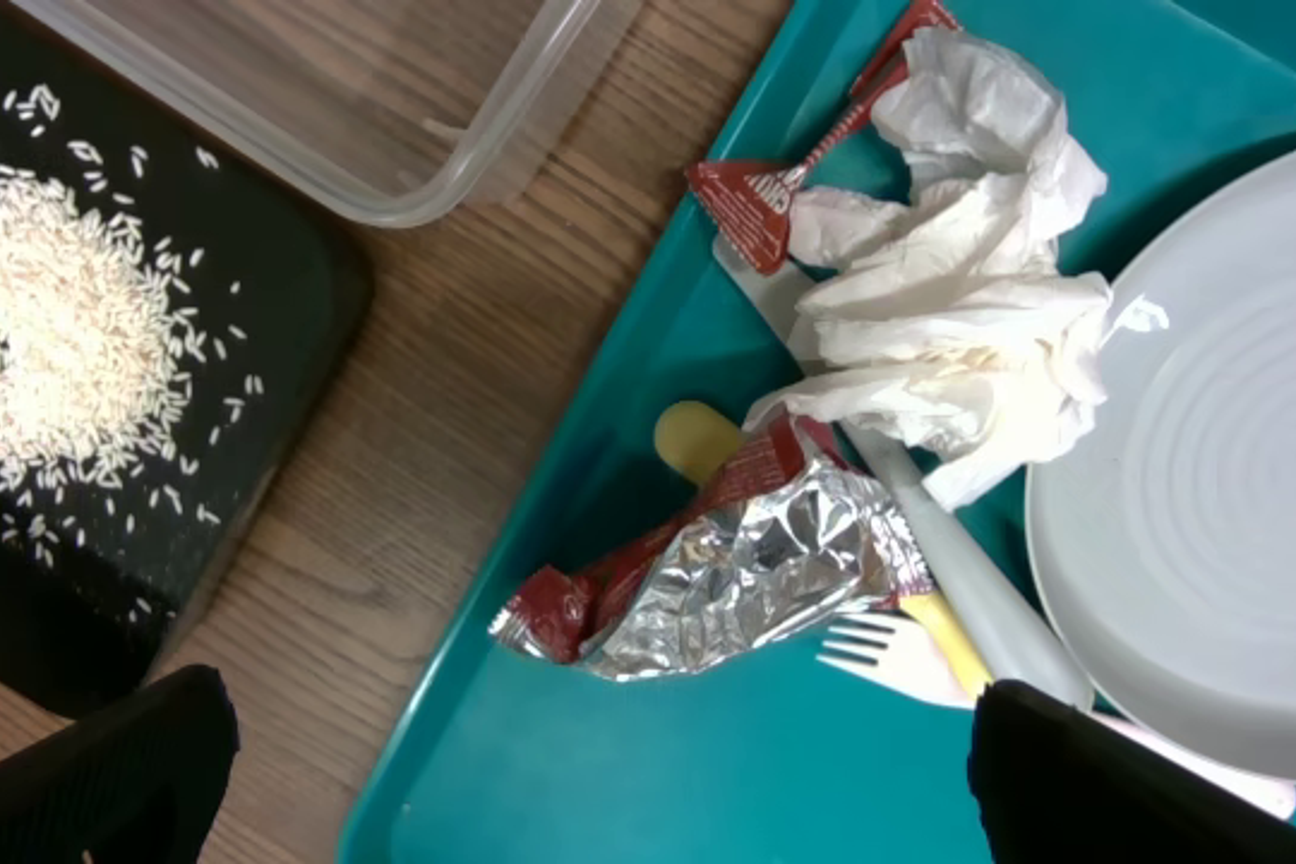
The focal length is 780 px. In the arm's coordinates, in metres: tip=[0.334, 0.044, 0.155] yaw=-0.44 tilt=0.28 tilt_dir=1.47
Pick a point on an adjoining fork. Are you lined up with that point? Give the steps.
Adjoining fork: at (870, 646)
Spot straight below the gripper: (650, 450)
Error right in the image ~ 0.071 m
Error up in the image ~ -0.063 m
Image right, in the arm's axes = (cos(yaw), sin(yaw)) = (cos(-0.44), sin(-0.44)) = (0.905, -0.426)
Image up, in the arm's axes = (-sin(yaw), cos(yaw)) = (0.426, 0.905)
Move = error right * image right + error up * image up = 0.071 * (0.905, -0.426) + (-0.063) * (0.426, 0.905) = (0.037, -0.087) m
New position = tip + move = (0.334, 0.044) + (0.037, -0.087) = (0.371, -0.043) m
Distance to move = sqrt(0.037**2 + (-0.087)**2) = 0.095 m
Lined up (within 0.02 m)? 0.095 >= 0.02, so no
